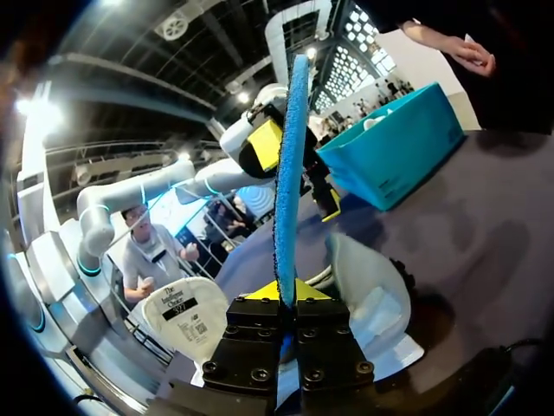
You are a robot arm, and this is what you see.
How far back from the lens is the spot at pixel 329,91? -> 6.568 metres
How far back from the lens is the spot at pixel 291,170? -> 0.072 metres
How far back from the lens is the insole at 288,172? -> 0.072 metres
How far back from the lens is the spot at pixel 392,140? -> 0.256 metres
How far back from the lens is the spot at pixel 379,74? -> 4.745 metres
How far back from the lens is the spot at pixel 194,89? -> 4.293 metres
